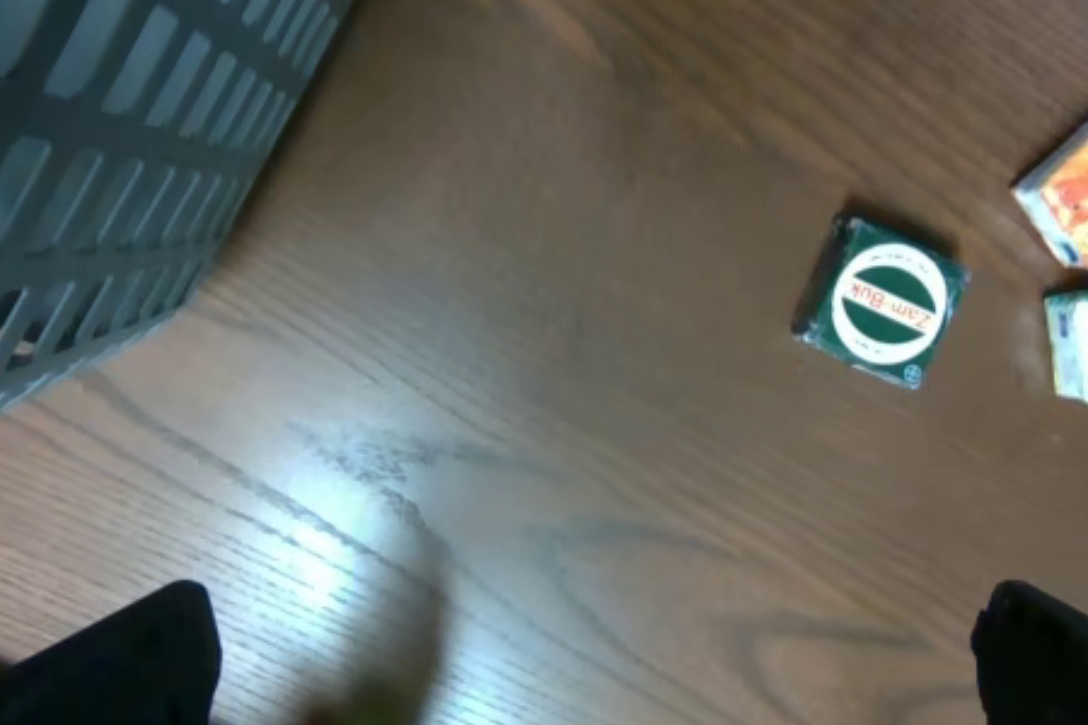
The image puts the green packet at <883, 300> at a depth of 0.362 m.
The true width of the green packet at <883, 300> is 0.065 m.
